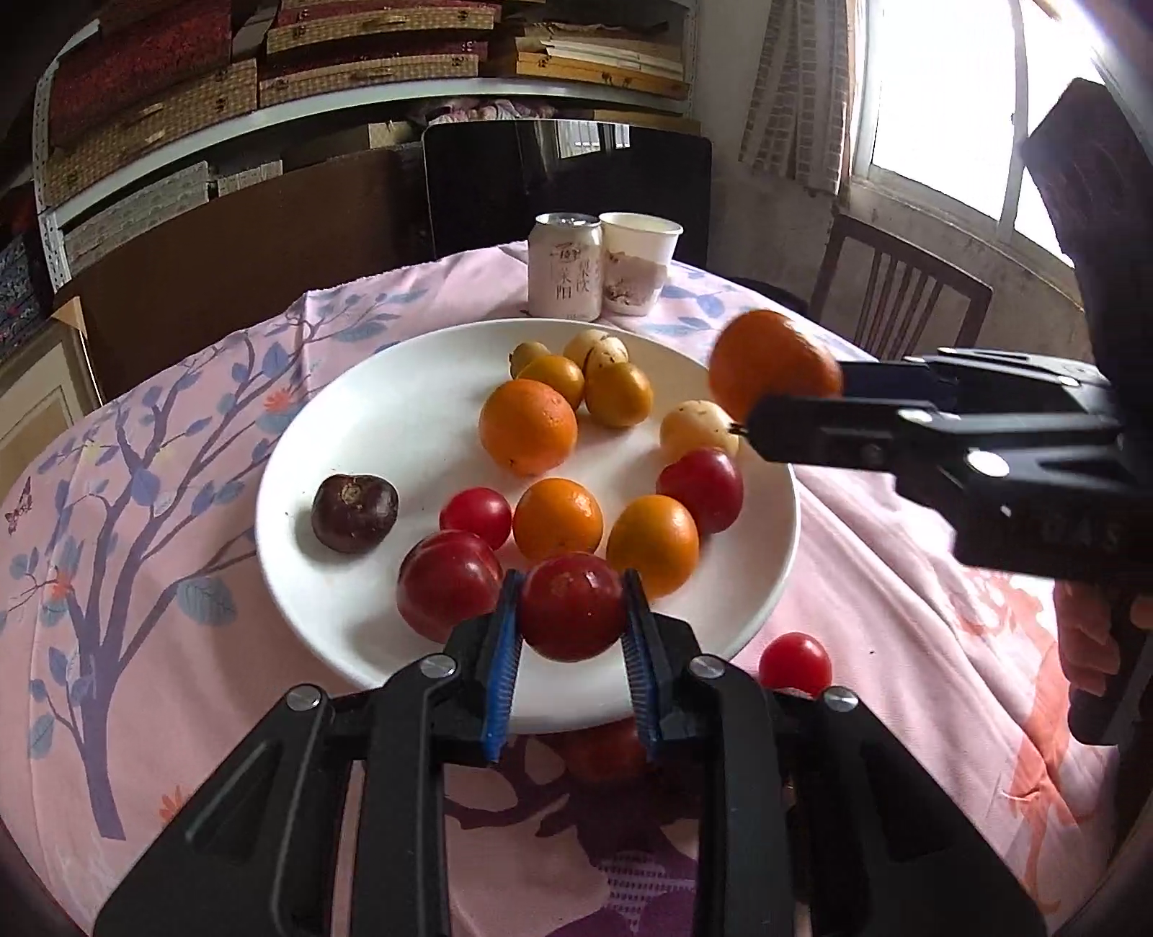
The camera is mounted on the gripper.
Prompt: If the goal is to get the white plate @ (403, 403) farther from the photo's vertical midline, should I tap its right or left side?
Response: Right

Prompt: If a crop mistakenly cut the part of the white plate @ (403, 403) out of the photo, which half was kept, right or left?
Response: Right

